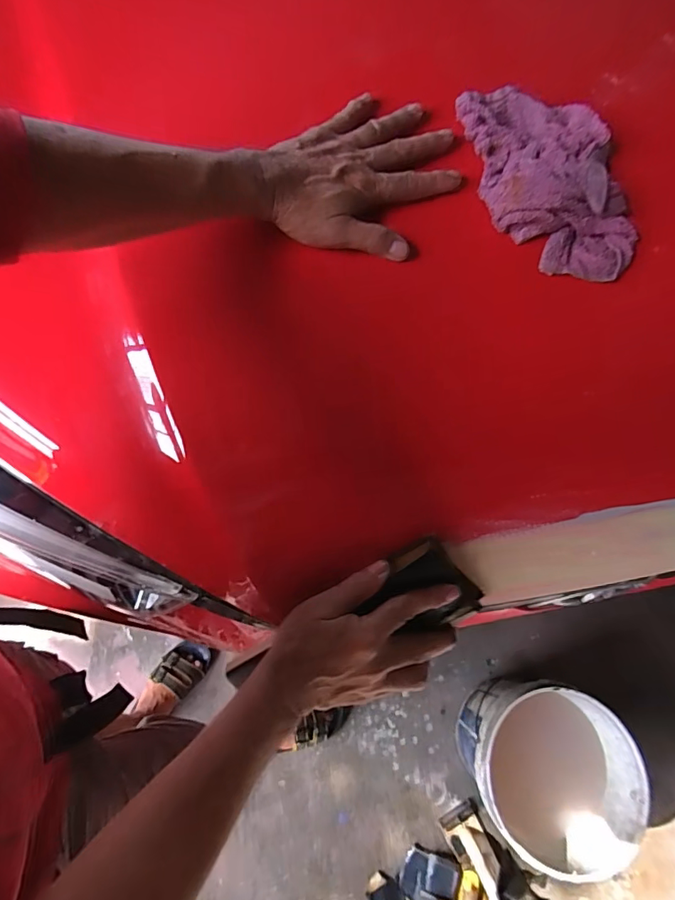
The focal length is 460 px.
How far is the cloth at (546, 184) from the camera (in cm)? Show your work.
Edges: (514, 87), (563, 276)
Real size ~ 17.7 cm
Size in the image = sqrt((563 - 514)**2 + (276 - 87)**2) = 195 px
Distance from the camera = focal length * real size / size in the image = 460 * 17.7 / 195 = 41.8 cm
